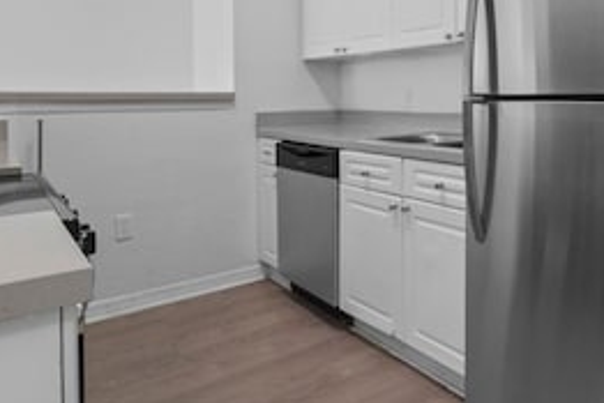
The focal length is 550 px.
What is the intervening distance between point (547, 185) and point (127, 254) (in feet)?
7.48

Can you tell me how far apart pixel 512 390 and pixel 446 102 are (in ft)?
5.16

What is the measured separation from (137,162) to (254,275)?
3.08 ft

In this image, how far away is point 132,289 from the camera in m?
3.07

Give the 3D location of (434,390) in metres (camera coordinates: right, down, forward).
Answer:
(0.51, 0.67, 2.14)

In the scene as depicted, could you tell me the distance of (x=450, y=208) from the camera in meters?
1.89

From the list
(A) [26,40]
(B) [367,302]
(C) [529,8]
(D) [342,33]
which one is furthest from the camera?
(A) [26,40]

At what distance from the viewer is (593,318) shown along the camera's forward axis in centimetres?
124

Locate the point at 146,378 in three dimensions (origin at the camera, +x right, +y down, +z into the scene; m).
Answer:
(-0.56, 0.63, 2.38)

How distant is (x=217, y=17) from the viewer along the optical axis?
479cm

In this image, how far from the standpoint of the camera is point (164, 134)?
3033mm

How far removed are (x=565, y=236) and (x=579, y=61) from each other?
1.37ft

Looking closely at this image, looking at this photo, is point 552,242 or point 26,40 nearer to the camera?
point 552,242

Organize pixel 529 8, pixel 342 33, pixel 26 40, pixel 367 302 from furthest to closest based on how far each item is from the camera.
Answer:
1. pixel 26 40
2. pixel 342 33
3. pixel 367 302
4. pixel 529 8

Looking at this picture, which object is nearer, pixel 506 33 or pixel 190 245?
pixel 506 33

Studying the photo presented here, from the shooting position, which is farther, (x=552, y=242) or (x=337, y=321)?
(x=337, y=321)

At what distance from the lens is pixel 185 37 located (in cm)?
559

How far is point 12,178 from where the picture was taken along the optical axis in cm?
147

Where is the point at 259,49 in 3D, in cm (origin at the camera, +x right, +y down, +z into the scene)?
(-23, -94, 323)

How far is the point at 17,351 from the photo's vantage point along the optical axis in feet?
2.24

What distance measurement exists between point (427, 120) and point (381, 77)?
482 millimetres

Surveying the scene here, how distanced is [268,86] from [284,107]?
0.54ft

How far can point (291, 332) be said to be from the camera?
2681mm
